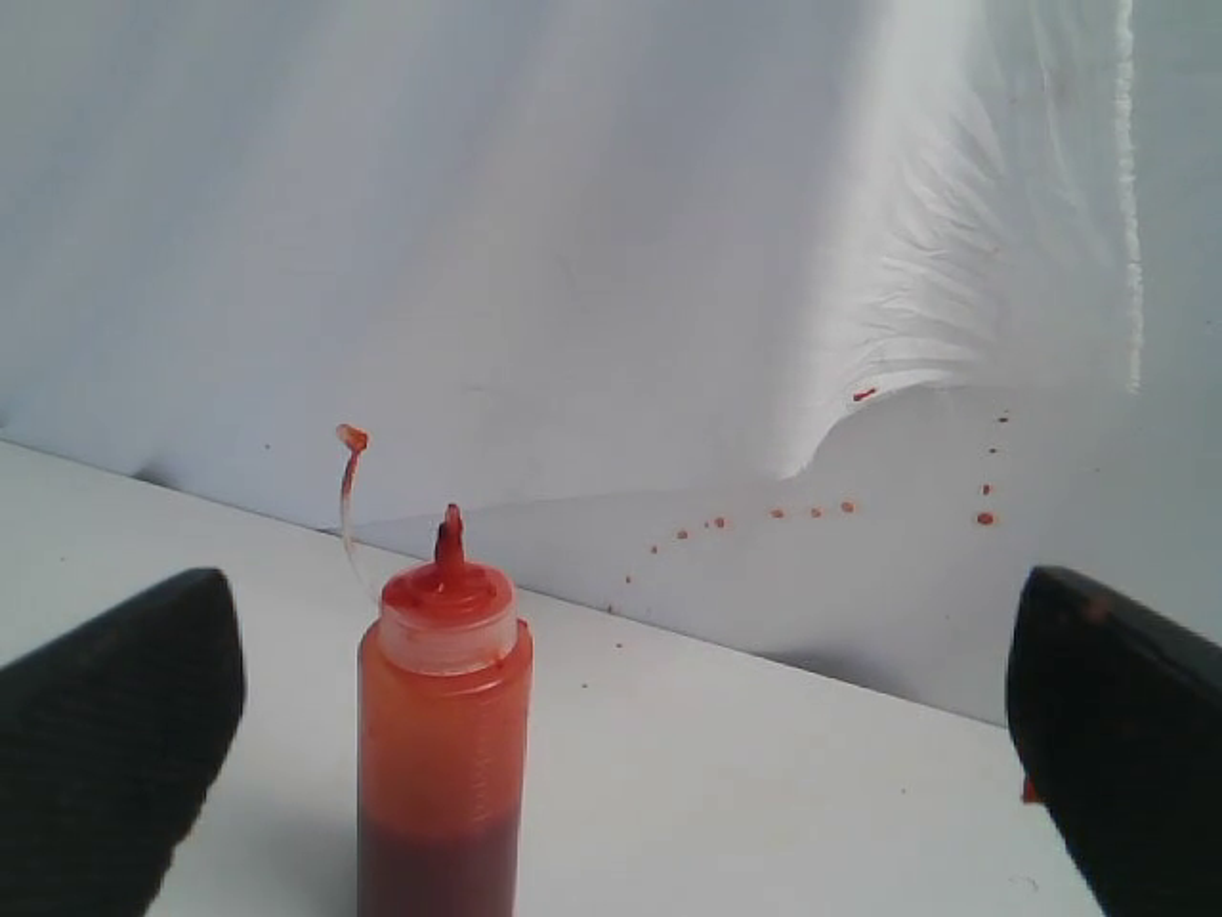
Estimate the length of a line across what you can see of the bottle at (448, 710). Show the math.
Actual size ~ 6.7 cm
Edges: (359, 710), (527, 710)
Apparent size = 527 - 359 = 168 px
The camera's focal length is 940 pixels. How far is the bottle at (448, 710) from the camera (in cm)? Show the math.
Depth = focal length * actual size / apparent size = 940 * 6.7 / 168 = 37.5 cm
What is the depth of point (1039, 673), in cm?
11.3
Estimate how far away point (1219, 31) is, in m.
0.444
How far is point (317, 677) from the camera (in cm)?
59.1
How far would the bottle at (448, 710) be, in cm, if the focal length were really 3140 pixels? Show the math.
Depth = focal length * actual size / apparent size = 3140 * 6.7 / 168 = 125.2 cm
